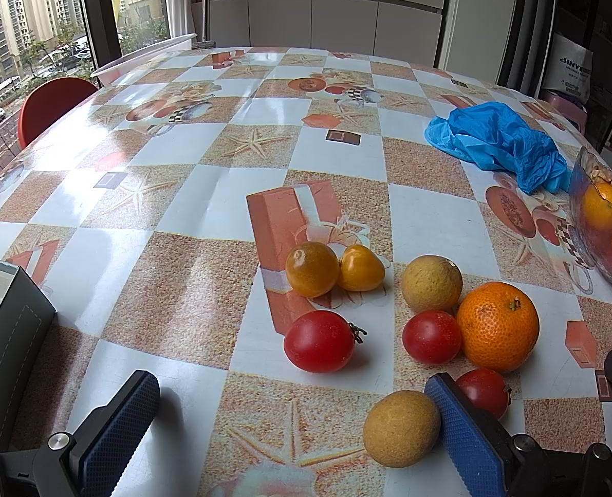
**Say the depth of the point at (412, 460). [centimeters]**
8.1 centimeters.

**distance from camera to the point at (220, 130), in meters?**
0.244 meters.

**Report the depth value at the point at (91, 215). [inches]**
6.8 inches.

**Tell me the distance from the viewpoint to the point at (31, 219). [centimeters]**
17.1 centimeters.

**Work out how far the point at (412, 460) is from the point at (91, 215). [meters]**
0.218 meters.

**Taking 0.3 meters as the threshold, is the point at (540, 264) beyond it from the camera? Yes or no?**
No.

